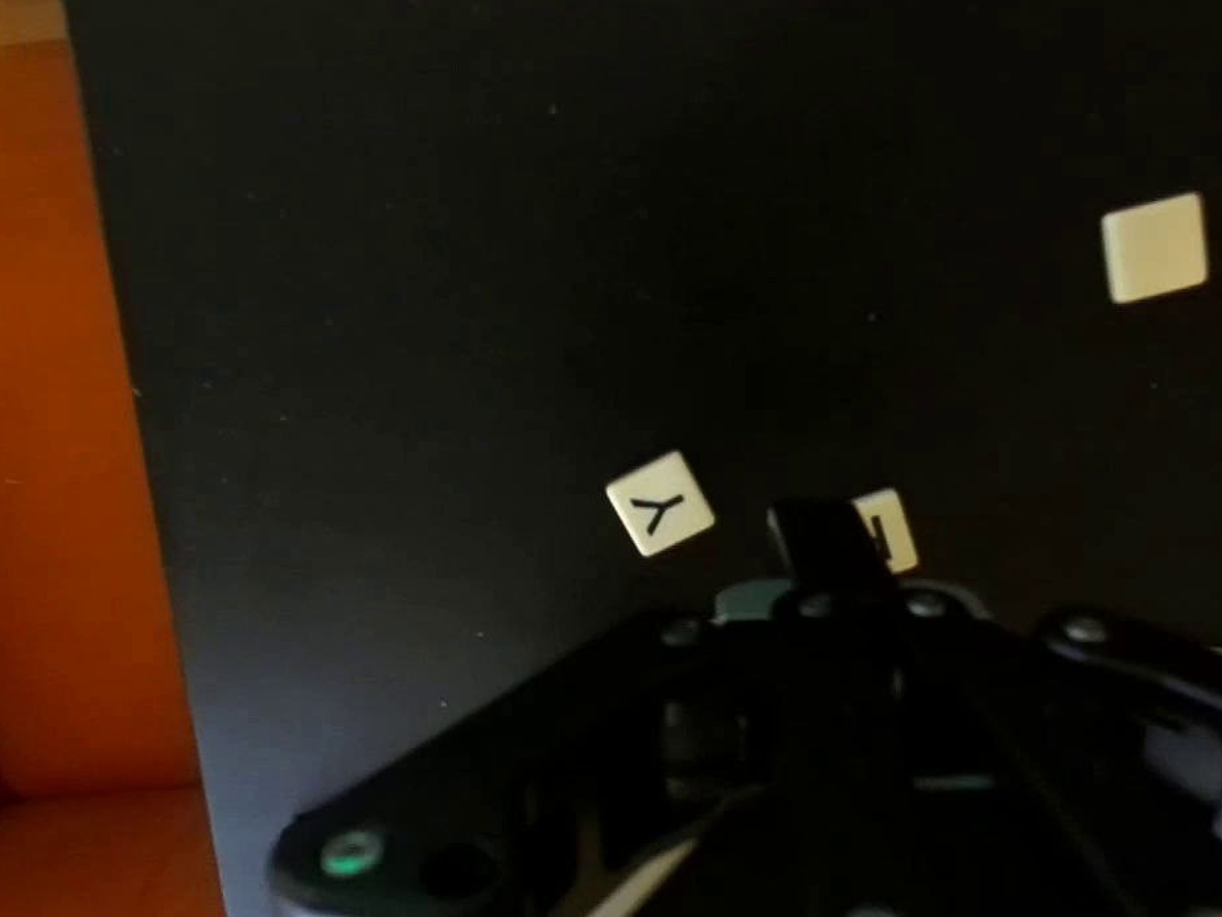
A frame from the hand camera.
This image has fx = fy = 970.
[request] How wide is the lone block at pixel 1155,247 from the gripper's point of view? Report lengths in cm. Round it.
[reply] 2 centimeters
